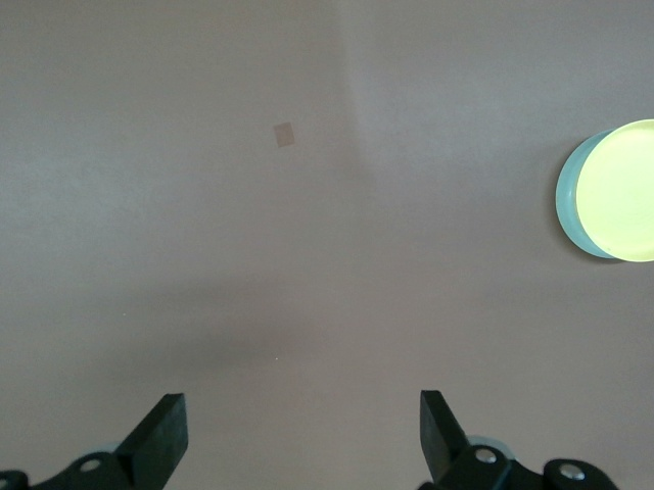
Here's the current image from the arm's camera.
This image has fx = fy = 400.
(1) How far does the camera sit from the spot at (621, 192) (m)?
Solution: 0.537
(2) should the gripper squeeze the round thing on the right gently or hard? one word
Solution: gently
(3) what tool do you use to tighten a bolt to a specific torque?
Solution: a torque wrench
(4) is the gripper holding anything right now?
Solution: no, it's empty
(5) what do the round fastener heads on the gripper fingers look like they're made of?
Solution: metal, probably steel
